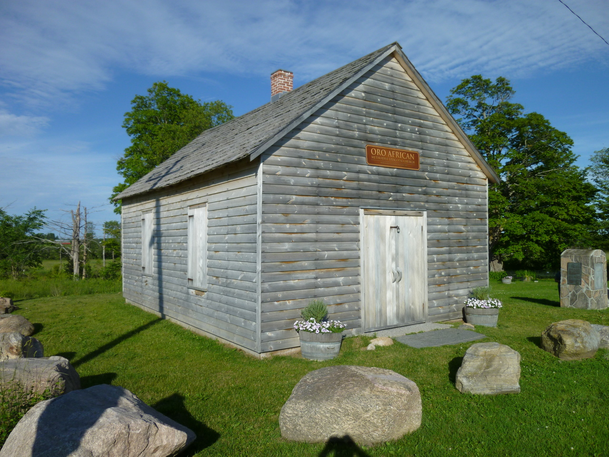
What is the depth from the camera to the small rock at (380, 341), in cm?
731.2
